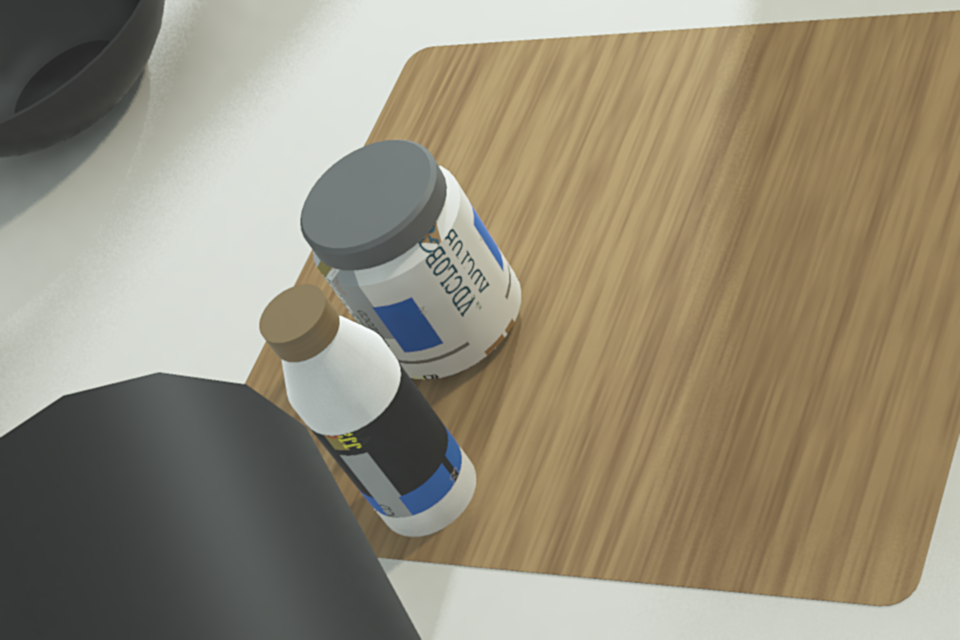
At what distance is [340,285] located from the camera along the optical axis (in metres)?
0.888

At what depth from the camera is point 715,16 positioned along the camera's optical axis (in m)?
1.015

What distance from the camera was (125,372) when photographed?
3.390 ft

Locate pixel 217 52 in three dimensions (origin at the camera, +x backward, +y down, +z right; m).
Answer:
(-1.188, -0.158, -0.155)

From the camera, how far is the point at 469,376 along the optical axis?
925mm

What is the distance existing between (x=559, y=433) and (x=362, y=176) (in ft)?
0.473

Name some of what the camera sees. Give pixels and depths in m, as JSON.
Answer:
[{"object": "jar", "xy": [411, 257], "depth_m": 0.874}]

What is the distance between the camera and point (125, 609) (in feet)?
1.359

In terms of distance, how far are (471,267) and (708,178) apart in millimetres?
127

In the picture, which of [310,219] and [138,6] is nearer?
[310,219]

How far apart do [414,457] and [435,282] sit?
0.085 meters

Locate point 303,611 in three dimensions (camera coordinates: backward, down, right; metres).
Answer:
(-0.416, 0.060, -0.036)

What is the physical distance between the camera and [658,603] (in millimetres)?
799

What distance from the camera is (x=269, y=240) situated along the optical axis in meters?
1.053

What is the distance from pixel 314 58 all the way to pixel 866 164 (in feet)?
1.202

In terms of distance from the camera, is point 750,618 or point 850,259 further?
point 850,259

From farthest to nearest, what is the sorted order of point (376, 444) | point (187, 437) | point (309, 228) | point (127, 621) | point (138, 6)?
1. point (138, 6)
2. point (309, 228)
3. point (376, 444)
4. point (187, 437)
5. point (127, 621)

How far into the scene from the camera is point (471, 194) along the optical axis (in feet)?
3.302
